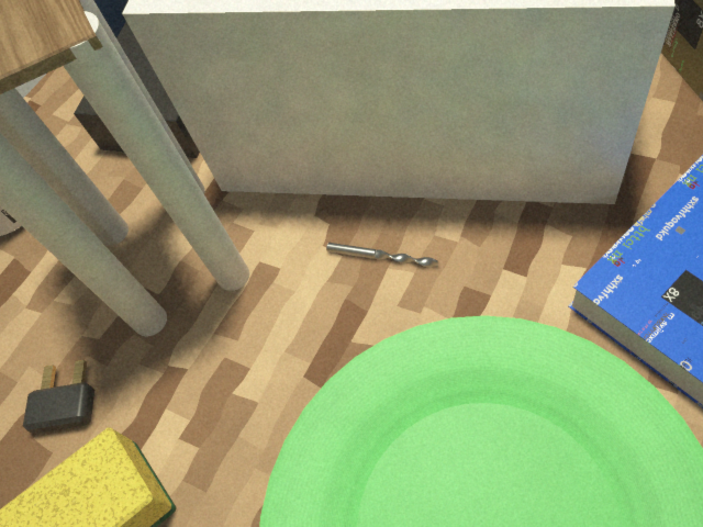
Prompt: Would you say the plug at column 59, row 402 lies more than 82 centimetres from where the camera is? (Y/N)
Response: N

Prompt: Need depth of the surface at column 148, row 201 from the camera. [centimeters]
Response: 53.6

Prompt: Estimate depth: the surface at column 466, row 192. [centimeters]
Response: 47.9

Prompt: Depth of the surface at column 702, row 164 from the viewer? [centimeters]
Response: 43.4

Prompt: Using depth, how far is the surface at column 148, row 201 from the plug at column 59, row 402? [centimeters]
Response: 17.2

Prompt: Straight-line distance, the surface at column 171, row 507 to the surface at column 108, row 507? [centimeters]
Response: 3.9

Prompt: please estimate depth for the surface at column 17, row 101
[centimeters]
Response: 40.1

